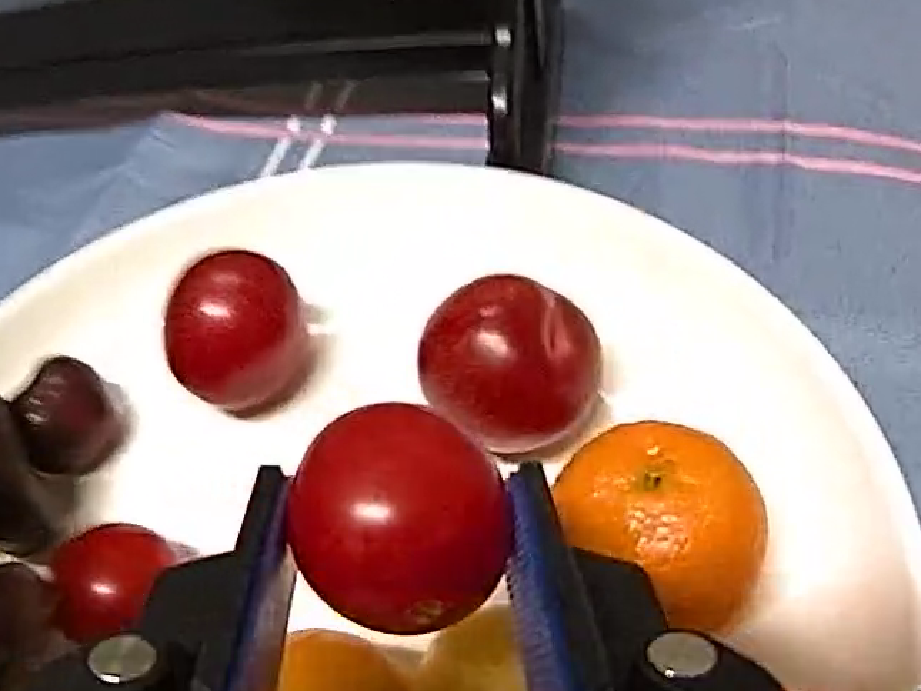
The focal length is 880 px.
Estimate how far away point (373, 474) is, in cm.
10.5
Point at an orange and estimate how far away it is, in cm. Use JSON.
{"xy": [650, 494], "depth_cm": 15.0}
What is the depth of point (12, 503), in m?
0.19
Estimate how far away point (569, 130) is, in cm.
28.2
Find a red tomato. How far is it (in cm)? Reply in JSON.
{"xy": [397, 507], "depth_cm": 10.2}
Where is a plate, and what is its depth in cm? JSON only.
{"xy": [373, 243], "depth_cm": 24.0}
